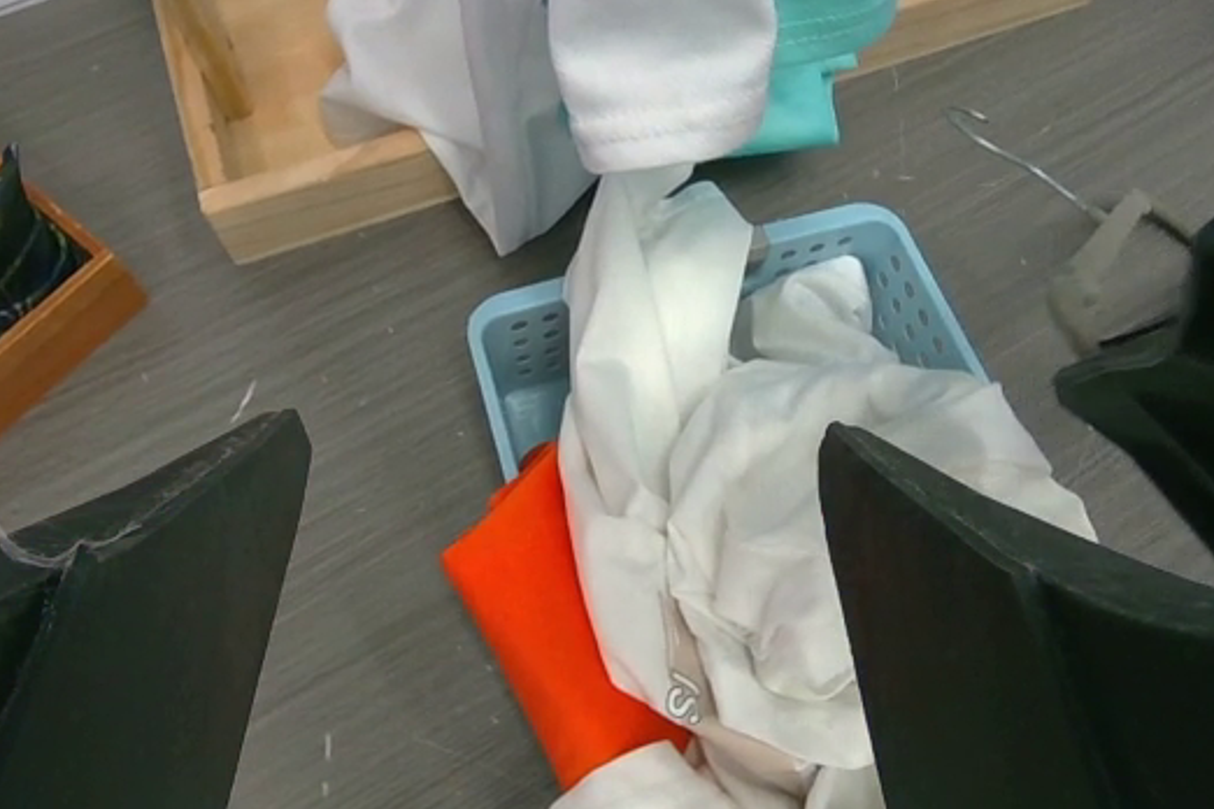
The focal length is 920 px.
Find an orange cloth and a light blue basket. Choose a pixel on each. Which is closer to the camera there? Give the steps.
Orange cloth: pixel (510, 568), depth ≈ 32.6 cm
Light blue basket: pixel (519, 328), depth ≈ 41.7 cm
Depths: 32.6 < 41.7
Closer: orange cloth
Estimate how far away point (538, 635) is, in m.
0.320
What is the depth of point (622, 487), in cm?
33.6
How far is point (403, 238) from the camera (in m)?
0.514
